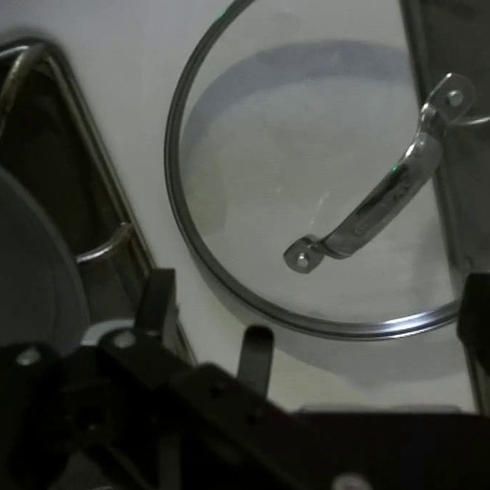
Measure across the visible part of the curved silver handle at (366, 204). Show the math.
True span ≈ 14.0 cm
Opposite edges: (304, 273), (474, 87)
Span in pixels = √((474 - 304)² + (273 - 87)²) = 252 px
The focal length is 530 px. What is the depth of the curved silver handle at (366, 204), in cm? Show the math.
Depth = focal length × true span / span in pixels = 530 × 14.0 / 252 = 29.4 cm
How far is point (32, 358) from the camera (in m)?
0.11
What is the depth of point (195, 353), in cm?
34.3
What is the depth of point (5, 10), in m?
0.26
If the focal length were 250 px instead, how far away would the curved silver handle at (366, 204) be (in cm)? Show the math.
Depth = focal length × true span / span in pixels = 250 × 14.0 / 252 = 13.9 cm
